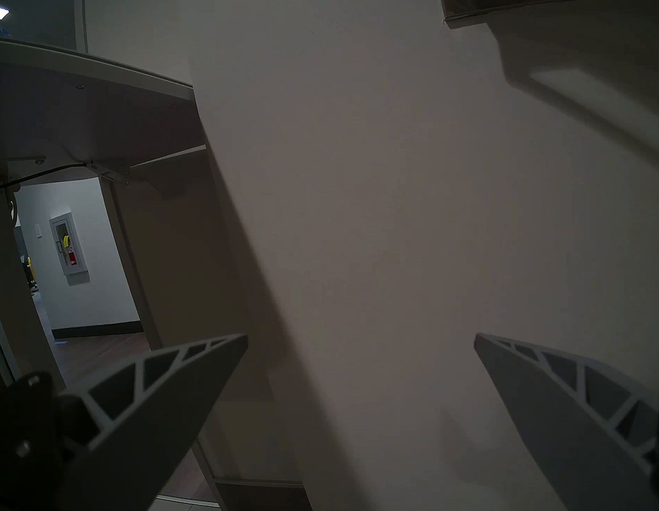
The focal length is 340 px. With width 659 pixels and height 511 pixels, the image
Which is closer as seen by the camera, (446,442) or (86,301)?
(446,442)

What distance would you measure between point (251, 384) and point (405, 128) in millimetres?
684

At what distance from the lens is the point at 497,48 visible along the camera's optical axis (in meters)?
0.291

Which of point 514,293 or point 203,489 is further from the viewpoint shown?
point 203,489

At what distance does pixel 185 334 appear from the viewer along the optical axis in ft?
2.640

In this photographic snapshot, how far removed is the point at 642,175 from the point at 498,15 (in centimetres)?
21.7

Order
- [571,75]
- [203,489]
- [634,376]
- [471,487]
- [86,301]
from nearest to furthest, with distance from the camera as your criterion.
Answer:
[571,75], [634,376], [471,487], [203,489], [86,301]

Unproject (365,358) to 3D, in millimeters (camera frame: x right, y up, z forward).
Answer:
(42, -123, 399)

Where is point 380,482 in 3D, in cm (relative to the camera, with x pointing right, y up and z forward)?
(6.7, -31.1, 43.8)

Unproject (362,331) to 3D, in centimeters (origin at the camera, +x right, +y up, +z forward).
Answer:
(3.8, -8.9, 39.2)

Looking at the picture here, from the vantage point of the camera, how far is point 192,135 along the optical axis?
1.803 ft

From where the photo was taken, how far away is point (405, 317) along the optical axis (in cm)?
37.6

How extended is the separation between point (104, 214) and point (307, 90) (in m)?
3.026

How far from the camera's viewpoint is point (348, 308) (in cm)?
38.9

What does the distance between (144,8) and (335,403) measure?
851 mm

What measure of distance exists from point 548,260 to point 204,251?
2.111 feet

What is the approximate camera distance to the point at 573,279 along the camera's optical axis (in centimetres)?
32.3

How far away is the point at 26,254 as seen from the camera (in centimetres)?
319.8

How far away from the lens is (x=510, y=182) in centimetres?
31.8

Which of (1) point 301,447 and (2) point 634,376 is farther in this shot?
(1) point 301,447

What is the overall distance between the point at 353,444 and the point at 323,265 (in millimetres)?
243

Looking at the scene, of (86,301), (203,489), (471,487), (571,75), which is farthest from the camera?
(86,301)

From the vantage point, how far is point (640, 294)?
30.7 cm
